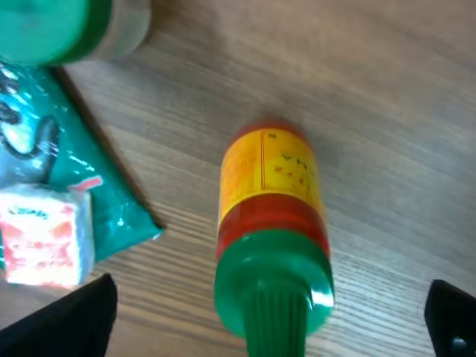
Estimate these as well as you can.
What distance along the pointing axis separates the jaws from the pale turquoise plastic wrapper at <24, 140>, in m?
Approximately 0.143 metres.
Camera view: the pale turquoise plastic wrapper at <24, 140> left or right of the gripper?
Left.
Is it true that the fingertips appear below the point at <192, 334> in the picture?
No.
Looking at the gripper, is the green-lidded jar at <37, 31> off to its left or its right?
Left.
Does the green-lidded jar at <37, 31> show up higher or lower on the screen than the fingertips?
Higher.
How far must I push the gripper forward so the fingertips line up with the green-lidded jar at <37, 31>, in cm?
Approximately 7.7 centimetres.
